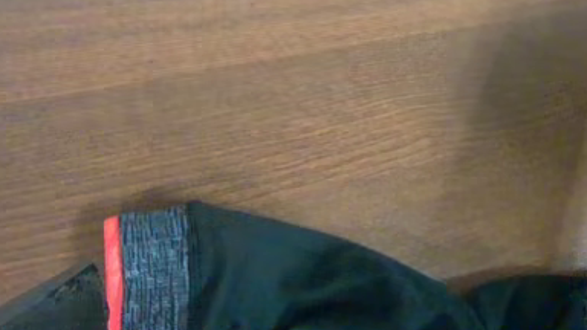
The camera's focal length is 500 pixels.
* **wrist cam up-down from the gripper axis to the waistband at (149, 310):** 130 mm down
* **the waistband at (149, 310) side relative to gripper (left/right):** left
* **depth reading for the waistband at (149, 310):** 252 mm
